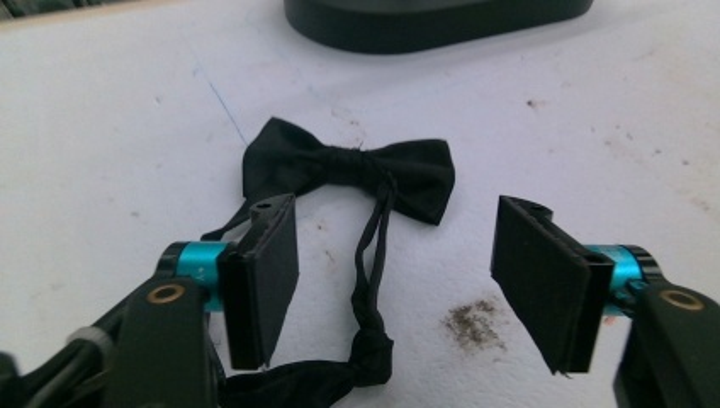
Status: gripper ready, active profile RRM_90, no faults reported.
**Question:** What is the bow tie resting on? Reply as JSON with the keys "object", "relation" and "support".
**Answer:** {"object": "bow tie", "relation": "on", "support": "white surface"}

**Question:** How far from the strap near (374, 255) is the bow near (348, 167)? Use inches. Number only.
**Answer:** 1.8

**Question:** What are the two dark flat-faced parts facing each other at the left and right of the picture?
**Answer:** They are the fingers of a gripper.

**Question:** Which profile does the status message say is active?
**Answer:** RRM_90

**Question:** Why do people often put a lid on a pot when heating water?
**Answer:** A lid keeps heat in, so the water boils sooner.

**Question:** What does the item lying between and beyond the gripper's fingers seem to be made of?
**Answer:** Fabric

